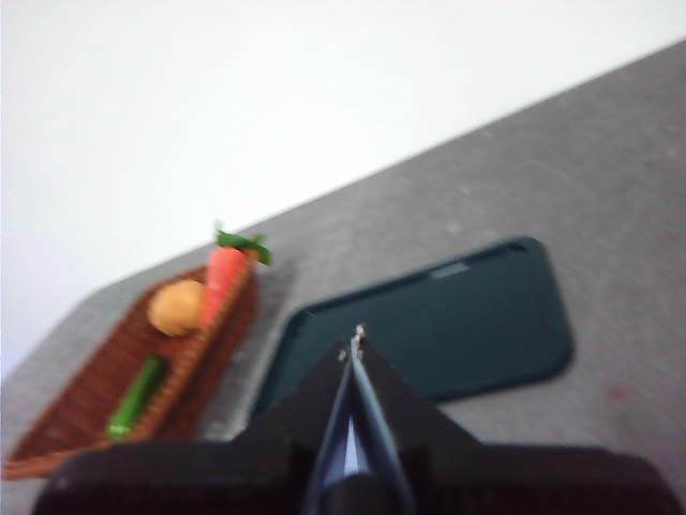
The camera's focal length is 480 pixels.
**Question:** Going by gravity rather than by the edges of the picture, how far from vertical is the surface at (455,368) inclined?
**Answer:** About 88°

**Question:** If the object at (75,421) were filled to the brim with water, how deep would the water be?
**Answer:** About 5.5cm

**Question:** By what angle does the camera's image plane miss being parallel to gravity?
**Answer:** About 25°

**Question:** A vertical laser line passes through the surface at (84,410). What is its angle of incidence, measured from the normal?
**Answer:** About 69°

